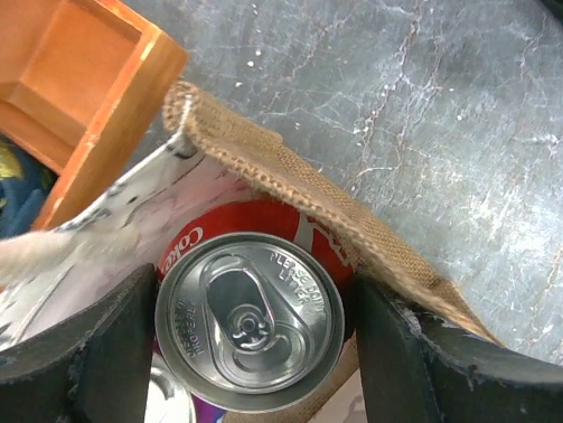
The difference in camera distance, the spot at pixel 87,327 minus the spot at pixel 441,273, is -16 centimetres.
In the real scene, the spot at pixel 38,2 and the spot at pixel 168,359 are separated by 23 centimetres, point to point.
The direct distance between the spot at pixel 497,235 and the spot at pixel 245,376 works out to 18 centimetres.
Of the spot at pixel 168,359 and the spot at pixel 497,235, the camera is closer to the spot at pixel 168,359.
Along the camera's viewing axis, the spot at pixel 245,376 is 13 centimetres out.
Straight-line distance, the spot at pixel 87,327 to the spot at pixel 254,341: 5 centimetres.
